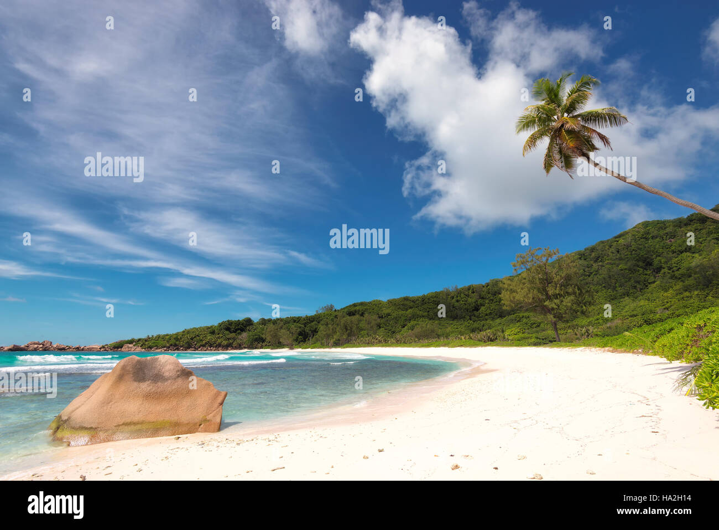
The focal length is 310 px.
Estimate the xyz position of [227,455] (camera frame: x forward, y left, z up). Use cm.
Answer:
(573, 241, -347)

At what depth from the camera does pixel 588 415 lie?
647 cm

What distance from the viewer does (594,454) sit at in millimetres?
4223

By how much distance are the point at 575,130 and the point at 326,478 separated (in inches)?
742

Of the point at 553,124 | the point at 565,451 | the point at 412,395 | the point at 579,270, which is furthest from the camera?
the point at 579,270

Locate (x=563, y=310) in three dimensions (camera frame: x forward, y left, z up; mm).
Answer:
(38844, -25252, -5604)

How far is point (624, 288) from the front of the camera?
55.5 meters

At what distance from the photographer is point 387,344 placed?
72.0m

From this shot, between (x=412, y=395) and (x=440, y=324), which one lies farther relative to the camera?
(x=440, y=324)

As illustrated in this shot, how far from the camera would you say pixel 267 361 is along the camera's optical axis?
4722 centimetres

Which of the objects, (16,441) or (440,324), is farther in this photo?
(440,324)

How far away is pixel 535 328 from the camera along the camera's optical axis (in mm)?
54812

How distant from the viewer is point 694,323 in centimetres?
952

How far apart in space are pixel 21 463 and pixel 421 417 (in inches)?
337

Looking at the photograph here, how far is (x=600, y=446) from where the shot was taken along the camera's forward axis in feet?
14.9

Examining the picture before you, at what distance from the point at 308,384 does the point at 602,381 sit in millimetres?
13979

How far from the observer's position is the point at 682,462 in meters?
3.70

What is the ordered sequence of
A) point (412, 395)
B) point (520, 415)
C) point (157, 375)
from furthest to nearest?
1. point (412, 395)
2. point (157, 375)
3. point (520, 415)

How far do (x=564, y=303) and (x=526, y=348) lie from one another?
7353mm

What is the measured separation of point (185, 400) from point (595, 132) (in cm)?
2090

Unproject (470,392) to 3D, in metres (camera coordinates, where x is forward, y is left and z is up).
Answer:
(11.97, -4.24, -4.84)

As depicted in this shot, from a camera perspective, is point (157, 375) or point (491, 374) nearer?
point (157, 375)

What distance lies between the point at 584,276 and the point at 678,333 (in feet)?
225
